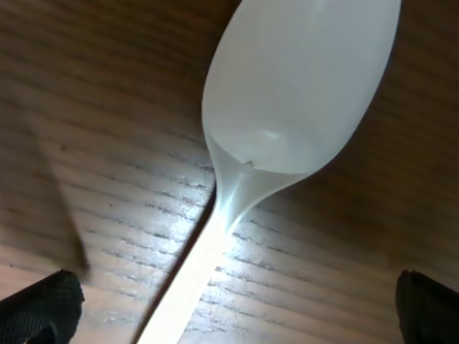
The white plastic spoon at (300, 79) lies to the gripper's right.
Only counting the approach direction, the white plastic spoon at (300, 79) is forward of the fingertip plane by 0.01 m.
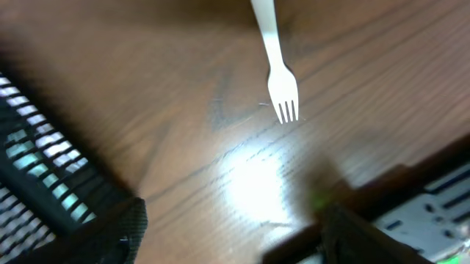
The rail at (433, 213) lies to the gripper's right.
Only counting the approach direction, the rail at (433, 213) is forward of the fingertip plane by 0.09 m.
